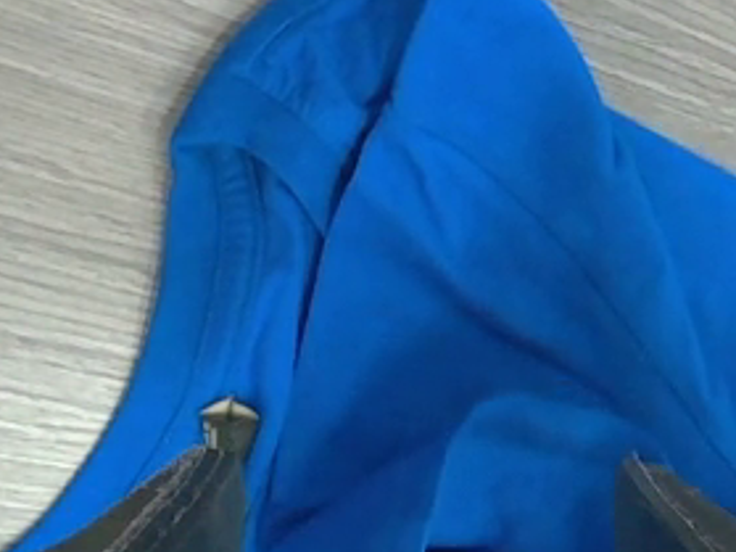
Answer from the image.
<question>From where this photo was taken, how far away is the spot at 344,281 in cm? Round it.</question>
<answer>Roughly 29 cm.</answer>
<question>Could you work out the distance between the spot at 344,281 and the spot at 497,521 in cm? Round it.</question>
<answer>roughly 9 cm</answer>
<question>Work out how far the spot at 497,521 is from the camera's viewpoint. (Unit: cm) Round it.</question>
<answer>Its depth is about 32 cm.</answer>
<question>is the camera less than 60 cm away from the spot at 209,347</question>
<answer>yep</answer>
